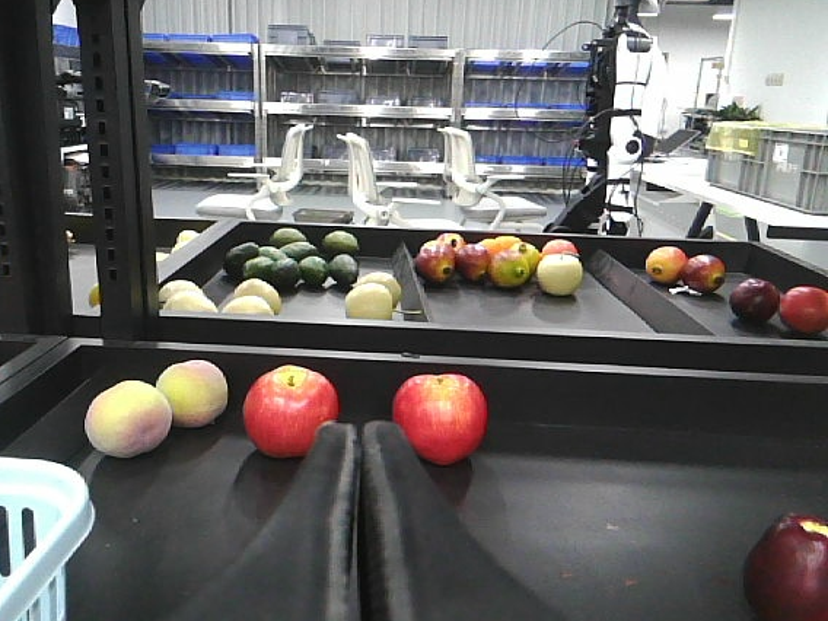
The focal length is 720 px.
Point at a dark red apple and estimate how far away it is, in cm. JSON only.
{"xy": [755, 298], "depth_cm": 118.5}
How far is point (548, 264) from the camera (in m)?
1.341
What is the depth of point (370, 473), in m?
0.098
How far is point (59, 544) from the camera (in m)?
0.354
